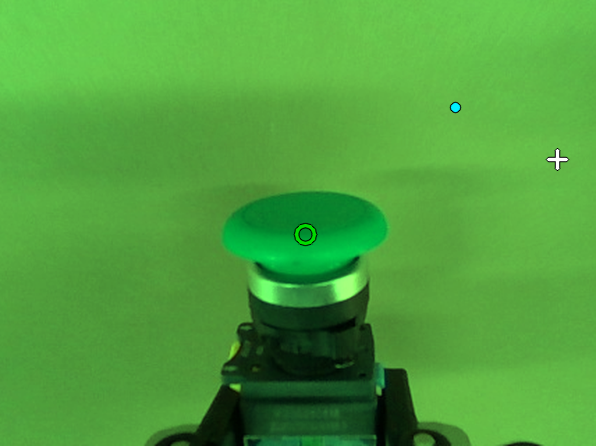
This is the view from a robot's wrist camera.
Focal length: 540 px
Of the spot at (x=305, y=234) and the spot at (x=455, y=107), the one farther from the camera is the spot at (x=455, y=107).
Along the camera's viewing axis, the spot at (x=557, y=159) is 0.174 m out.
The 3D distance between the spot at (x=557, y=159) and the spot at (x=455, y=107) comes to 0.040 m.
